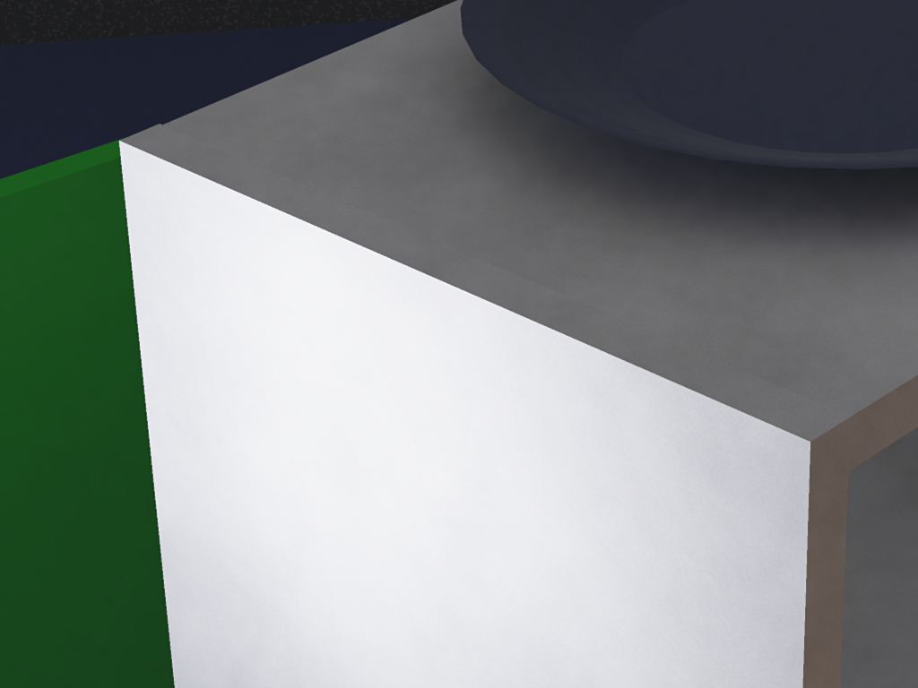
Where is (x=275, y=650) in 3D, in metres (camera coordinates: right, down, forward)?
(-0.059, 0.099, 0.920)

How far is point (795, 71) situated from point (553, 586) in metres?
0.195

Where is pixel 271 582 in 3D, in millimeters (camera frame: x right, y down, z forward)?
(-60, 76, 906)

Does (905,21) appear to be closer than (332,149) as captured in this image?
No

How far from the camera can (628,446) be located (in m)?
0.756

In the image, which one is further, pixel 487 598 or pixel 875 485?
pixel 875 485

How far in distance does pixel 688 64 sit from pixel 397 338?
153mm

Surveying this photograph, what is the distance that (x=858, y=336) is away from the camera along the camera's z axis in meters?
0.753

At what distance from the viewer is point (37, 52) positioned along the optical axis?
148.98 inches

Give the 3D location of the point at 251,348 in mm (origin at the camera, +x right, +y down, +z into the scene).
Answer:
(-63, 2, 865)

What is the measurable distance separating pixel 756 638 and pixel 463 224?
152 millimetres

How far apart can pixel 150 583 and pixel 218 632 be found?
0.763 meters

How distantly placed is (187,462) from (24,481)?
28.02 inches

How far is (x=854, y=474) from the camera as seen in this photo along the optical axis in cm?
98.3

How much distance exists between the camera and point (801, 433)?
2.330 ft

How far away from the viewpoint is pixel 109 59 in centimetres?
375.5

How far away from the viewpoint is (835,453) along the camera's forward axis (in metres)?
0.717

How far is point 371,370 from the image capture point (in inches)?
32.50

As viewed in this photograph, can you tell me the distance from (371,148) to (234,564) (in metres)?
0.149

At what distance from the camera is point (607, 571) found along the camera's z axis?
783 millimetres
